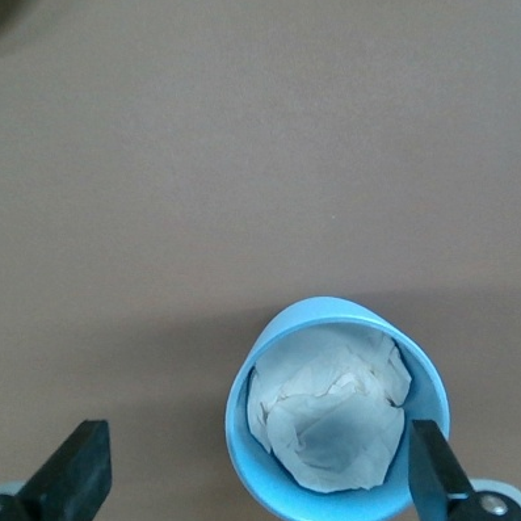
To line the gripper up with the cup at (351, 509) in its own frame, it must move 4.1 centimetres down.
The along-axis distance from the fingertips to the cup at (351, 509) works out to 2.2 centimetres.
To be in line with the cup at (351, 509), the fingertips should slide 3.2 centimetres right.
